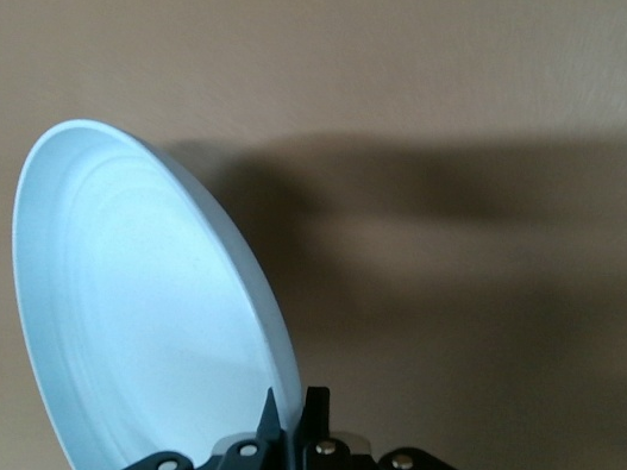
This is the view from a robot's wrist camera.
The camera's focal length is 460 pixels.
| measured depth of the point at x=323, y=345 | 22.2 centimeters |
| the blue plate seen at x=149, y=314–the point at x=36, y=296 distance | 7.3 centimeters |
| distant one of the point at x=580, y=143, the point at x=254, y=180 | the point at x=254, y=180 |
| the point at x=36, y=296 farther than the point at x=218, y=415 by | 3.8 centimeters |
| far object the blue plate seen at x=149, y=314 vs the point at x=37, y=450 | the point at x=37, y=450 |
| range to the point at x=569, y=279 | 16.1 centimeters |
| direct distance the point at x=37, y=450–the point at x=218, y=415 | 29.5 centimeters |
